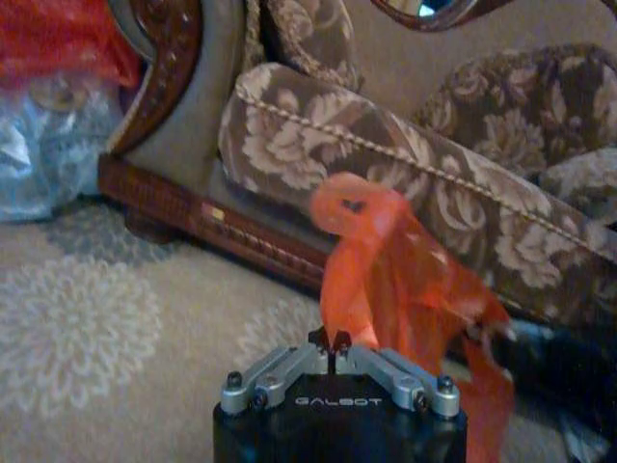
Need depth of the spot at pixel (76,232) from the camera. Answer in cm. Just the number.
=> 79.6
Estimate the distance from the camera to the spot at pixel (99,48). Answer in cm. Just the number.
=> 77.2
depth from camera for the spot at pixel (242,68)
Answer in cm. Just the number.
=> 74.0
I'd like the distance from the camera to the spot at pixel (92,355). Answer in cm. Just the number.
=> 59.9
The spot at pixel (249,47) — depth (cm)? Just the number.
=> 73.5
